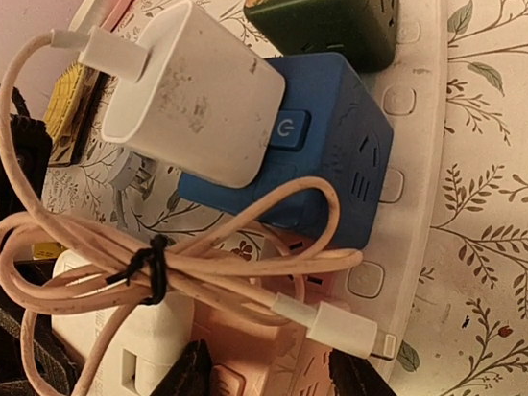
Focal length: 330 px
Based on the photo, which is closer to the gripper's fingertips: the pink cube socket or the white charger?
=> pink cube socket
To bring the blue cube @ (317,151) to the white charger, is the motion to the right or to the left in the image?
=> left
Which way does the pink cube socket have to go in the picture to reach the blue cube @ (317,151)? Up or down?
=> up
